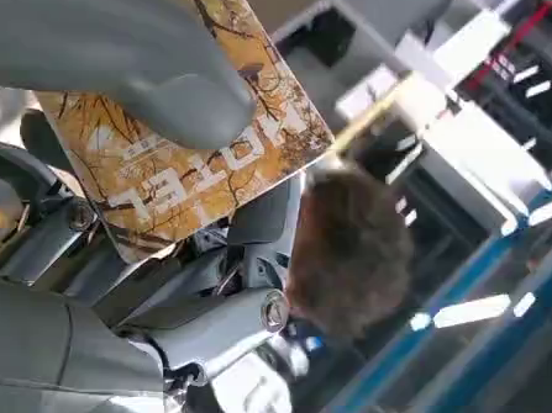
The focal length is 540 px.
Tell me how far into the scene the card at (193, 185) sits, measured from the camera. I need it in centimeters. It's about 12 cm away.
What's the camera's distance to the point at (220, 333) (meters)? 0.12 m.
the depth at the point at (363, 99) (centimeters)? 324 cm, roughly.
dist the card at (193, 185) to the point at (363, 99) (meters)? About 3.23 m, straight-line.
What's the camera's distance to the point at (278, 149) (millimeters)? Around 123 mm.
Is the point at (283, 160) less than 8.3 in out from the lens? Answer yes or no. Yes.
